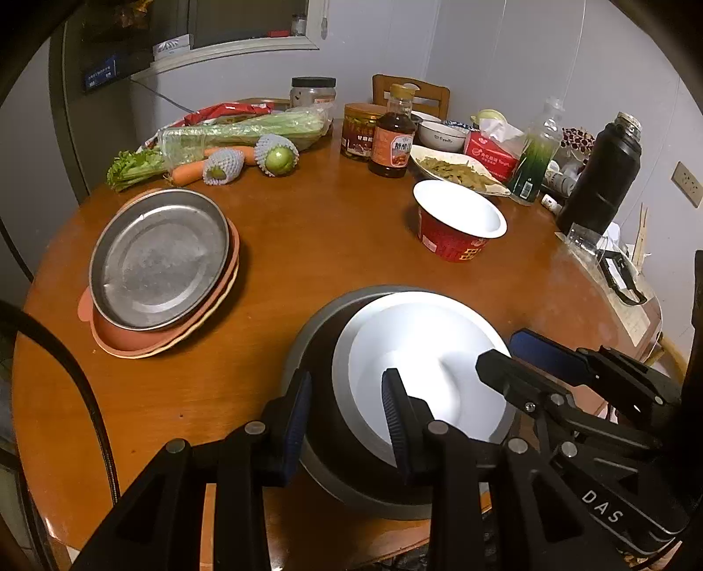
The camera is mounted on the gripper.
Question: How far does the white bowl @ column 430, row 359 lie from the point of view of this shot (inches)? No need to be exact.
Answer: 6

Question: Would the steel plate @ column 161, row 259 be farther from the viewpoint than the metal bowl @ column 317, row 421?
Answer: yep

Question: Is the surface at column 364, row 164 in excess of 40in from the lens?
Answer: nope

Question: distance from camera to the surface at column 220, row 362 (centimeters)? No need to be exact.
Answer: 18

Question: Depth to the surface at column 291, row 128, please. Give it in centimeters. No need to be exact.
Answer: 36

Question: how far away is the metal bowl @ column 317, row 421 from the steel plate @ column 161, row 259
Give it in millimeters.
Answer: 196

